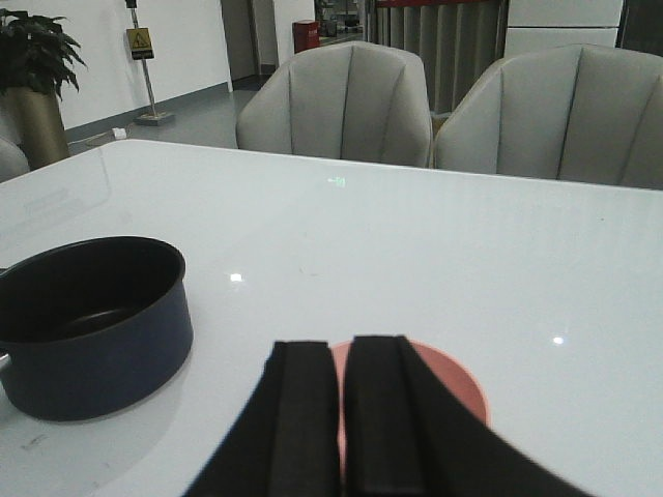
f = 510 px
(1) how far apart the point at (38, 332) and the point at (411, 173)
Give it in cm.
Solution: Looks like 61.8 centimetres.
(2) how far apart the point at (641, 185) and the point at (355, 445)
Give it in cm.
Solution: Looks like 105.9 centimetres.
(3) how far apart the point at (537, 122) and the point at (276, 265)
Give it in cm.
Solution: Looks like 73.0 centimetres.
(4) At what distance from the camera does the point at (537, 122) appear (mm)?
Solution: Estimated at 1078 millimetres.
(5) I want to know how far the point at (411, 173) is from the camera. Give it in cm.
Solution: The depth is 89.5 centimetres.
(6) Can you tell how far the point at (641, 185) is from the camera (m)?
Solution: About 0.959 metres.
